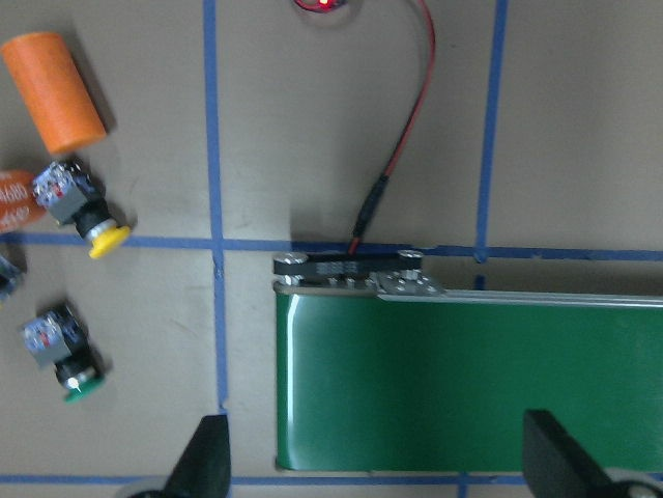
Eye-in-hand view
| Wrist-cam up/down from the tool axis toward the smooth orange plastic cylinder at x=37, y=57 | Up |
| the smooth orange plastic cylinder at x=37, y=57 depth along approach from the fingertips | 0.217 meters |
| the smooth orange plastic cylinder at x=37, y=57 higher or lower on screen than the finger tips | Higher |
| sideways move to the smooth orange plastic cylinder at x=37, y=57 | Left by 0.236 meters |
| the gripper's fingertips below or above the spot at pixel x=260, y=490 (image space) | Above |
